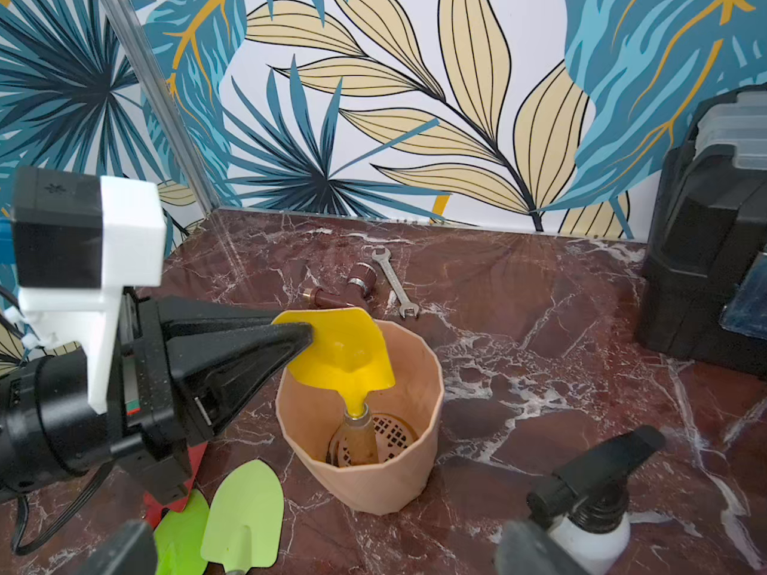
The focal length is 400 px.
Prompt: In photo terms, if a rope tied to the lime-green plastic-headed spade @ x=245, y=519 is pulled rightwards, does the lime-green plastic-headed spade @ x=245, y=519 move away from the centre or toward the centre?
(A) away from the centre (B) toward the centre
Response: (B)

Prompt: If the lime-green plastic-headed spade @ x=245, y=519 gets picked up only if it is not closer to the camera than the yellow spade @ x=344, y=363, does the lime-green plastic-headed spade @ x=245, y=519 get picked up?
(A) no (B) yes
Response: (B)

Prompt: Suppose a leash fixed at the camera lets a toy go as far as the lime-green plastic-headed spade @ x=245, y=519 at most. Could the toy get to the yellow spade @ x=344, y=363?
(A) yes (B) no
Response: (A)

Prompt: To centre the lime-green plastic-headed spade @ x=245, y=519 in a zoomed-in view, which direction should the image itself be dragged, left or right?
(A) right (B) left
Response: (A)

